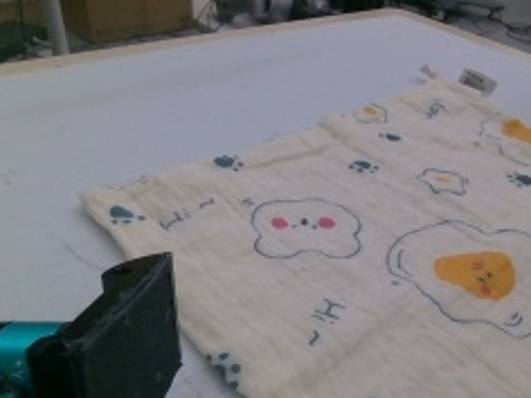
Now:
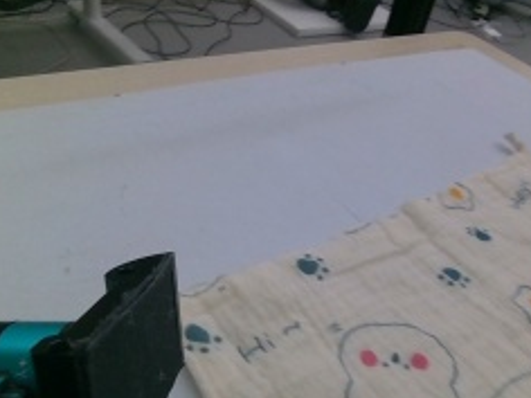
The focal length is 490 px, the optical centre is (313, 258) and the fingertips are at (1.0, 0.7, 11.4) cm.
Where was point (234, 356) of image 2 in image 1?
[155, 226]
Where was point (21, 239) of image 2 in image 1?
out of view
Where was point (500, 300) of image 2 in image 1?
[407, 179]
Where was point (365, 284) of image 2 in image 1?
[279, 174]
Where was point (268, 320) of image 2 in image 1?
[186, 200]
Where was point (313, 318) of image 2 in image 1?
[228, 196]
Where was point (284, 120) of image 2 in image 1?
[212, 72]
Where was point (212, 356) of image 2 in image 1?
[134, 225]
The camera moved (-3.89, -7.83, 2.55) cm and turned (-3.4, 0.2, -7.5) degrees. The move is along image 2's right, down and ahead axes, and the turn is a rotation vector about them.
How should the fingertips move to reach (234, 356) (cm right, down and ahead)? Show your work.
Same point in image 1: (155, 226)
Lens distortion: small
Corrected for the turn = (155, 226) rotated by (3.4, -0.2, 7.5) degrees = (159, 176)
Parallax in y = 176 − 356 = -180 px
Pixels from centre = 176 − 258 = -82 px
Depth = (focal length × move down − pixels from centre × move ahead) ÷ parallax = (490 × (-7.83) − (-82) × 2.55) ÷ (-180) = (-3836.7 − (-209.1)) ÷ (-180) = -3627.6 ÷ (-180) = 20.2 cm
Right of the camera = (x − centre x) × depth ÷ focal length = (234 − 313) × 20.2 ÷ 490 = -3.3 cm
Down from the camera = (y − centre y) × depth ÷ focal length = (356 − 258) × 20.2 ÷ 490 = 4.0 cm
From the fingertips = (right, down, depth) − fingertips = (-3.3, 4.0, 20.2) − (1.0, 0.7, 11.4) = (-4.3, 3.3, 8.8) cm
Between the fingers? no
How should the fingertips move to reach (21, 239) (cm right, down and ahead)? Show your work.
Same point in image 1: out of view, so can't triangulate
Estimated depth ≈ 22.0 cm
Right of the camera = (x − centre x) × depth ÷ focal length = (21 − 313) × 22.0 ÷ 490 = -13.1 cm
Down from the camera = (y − centre y) × depth ÷ focal length = (239 − 258) × 22.0 ÷ 490 = -0.9 cm
From the fingertips = (right, down, depth) − fingertips = (-13.1, -0.9, 22.0) − (1.0, 0.7, 11.4) = (-14.1, -1.6, 10.6) cm
Between the fingers? no
